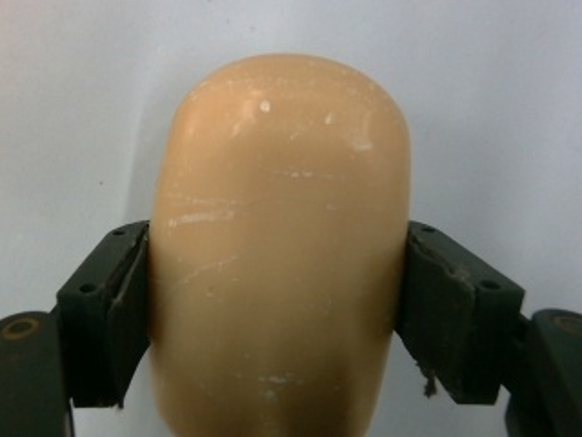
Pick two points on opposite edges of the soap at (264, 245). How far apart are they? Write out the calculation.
Real size: about 5.5 cm
Edge pixels: (150, 245), (404, 245)
Size in pixels = 404 - 150 = 254 px
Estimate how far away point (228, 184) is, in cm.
7.7
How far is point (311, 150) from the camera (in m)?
0.075
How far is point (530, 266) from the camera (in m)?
0.109
